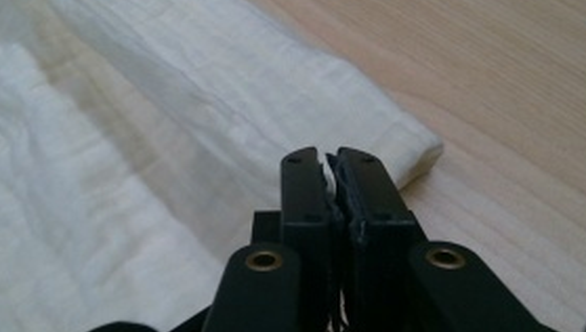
Estimate the distance between the camera and the folded strip at pixel column 192, row 59. (in centimeters) Roughly is fine. Answer in JSON.

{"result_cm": 18}

Depth reading at point column 538, row 211 in centimeters? Roughly is fine. Answer in JSON.

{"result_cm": 15}

Of point column 530, row 5 and point column 106, row 251, which lies nearer to the camera? Answer in JSON.

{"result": "point column 106, row 251"}

which is deeper point column 106, row 253 or point column 356, row 13
Answer in JSON.

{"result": "point column 356, row 13"}

need distance point column 538, row 211 to the folded strip at pixel column 192, row 59
(in centimeters) Roughly is fine. Answer in JSON.

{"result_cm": 14}

Quick one: depth of point column 82, row 45 in centimeters? Roughly is fine. Answer in JSON.

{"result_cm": 20}

Measure point column 106, row 253 to point column 236, row 45, straight line. (in centimeters) Roughly is fine. Answer in JSON.

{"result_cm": 9}

